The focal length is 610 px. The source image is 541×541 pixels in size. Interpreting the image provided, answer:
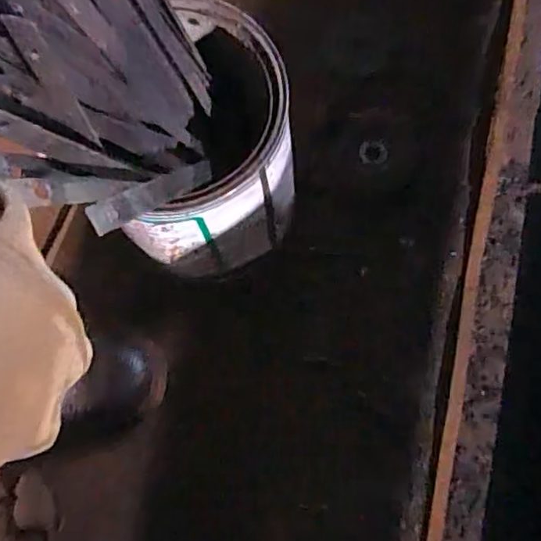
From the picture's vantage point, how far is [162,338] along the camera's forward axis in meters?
0.577

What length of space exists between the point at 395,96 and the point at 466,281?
0.679 ft

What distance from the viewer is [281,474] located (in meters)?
0.582

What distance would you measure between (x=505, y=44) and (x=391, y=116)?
14.8cm

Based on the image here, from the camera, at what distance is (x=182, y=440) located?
0.580 m

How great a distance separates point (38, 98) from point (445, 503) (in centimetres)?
46.9

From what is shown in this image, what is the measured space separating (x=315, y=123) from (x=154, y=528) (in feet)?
1.410

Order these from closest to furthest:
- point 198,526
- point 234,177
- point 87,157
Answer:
point 87,157 < point 234,177 < point 198,526

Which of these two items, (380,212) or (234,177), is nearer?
(234,177)

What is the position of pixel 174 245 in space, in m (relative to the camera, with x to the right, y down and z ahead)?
(-0.073, -0.019, 0.477)

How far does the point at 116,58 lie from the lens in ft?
1.267

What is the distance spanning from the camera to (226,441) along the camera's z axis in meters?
0.586

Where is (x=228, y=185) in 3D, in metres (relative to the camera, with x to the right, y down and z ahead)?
(-0.027, -0.056, 0.411)

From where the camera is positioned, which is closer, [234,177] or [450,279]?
[234,177]

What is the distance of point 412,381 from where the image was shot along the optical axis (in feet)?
1.888

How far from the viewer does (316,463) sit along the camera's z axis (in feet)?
1.900

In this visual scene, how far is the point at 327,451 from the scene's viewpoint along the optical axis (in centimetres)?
58.0

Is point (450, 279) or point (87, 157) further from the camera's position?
point (450, 279)

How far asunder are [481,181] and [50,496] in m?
0.509

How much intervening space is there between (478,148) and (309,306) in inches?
9.37

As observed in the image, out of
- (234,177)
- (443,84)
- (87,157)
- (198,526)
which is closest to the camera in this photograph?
(87,157)

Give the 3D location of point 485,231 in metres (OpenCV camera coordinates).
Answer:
(0.219, -0.039, 0.610)

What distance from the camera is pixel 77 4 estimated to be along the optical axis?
0.354 metres
